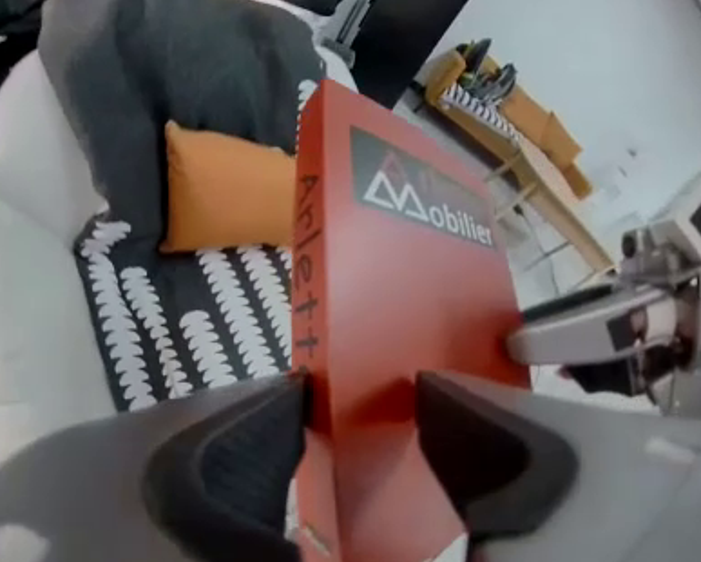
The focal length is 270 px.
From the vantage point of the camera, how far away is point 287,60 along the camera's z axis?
0.37 meters

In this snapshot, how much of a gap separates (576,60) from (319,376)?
122.79 inches

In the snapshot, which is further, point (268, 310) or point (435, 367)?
point (268, 310)

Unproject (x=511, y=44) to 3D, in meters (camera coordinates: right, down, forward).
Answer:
(1.387, -1.976, 1.579)

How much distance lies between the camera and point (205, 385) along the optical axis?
0.37 m

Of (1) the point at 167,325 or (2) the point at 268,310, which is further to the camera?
(2) the point at 268,310

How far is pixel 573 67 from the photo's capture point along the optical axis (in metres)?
1.54

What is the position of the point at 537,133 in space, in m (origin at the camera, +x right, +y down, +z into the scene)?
(1.722, -1.309, 1.958)

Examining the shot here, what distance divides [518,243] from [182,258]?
2.07m

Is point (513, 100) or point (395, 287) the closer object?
point (395, 287)

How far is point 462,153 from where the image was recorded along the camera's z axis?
1.95m

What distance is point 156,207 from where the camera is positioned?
331mm

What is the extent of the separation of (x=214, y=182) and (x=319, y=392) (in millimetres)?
347

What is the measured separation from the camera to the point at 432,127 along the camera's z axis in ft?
6.04

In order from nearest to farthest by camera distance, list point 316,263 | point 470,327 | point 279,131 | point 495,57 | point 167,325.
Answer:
point 316,263
point 470,327
point 167,325
point 279,131
point 495,57

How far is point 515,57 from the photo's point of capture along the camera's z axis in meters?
1.66

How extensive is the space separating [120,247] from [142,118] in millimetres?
177

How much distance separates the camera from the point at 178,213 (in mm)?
348

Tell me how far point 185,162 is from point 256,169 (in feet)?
0.33

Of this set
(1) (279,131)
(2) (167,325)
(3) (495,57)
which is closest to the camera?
(2) (167,325)

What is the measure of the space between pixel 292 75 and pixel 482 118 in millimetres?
1923

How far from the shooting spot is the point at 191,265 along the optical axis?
16.21 inches

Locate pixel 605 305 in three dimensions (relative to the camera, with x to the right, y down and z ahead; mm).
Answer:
(145, 19, 122)
